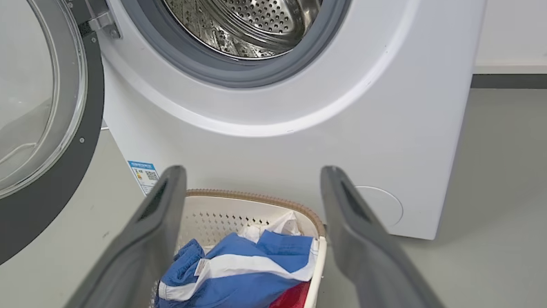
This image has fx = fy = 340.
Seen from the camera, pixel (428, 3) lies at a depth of 14.7 in.
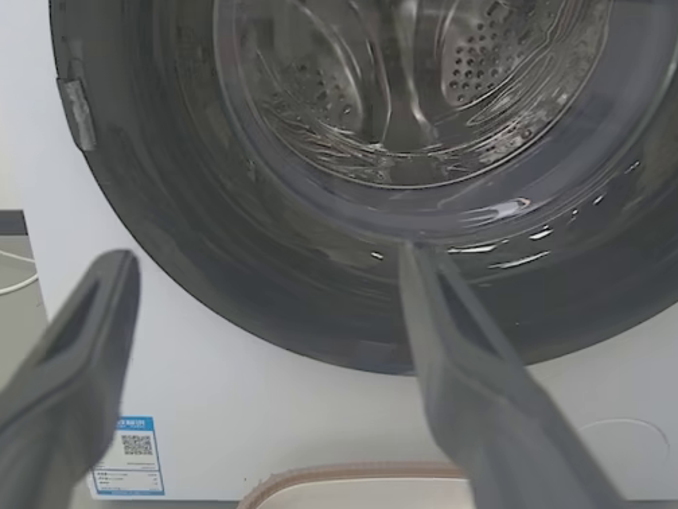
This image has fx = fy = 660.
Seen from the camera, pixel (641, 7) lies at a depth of 17.4 in.
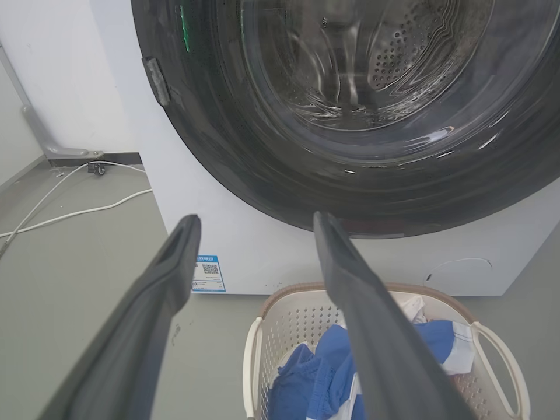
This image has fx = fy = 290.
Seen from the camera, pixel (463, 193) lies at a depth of 13.5 in.
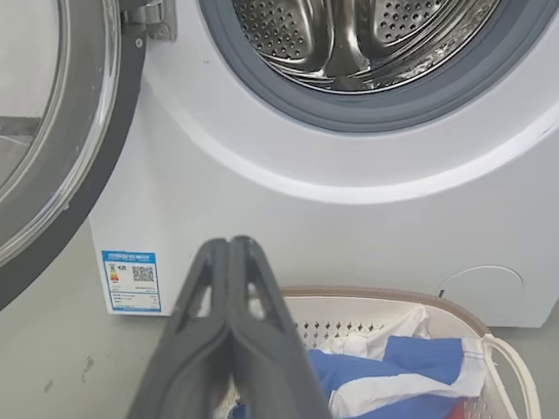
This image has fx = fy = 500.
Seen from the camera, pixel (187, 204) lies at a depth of 22.7 in.
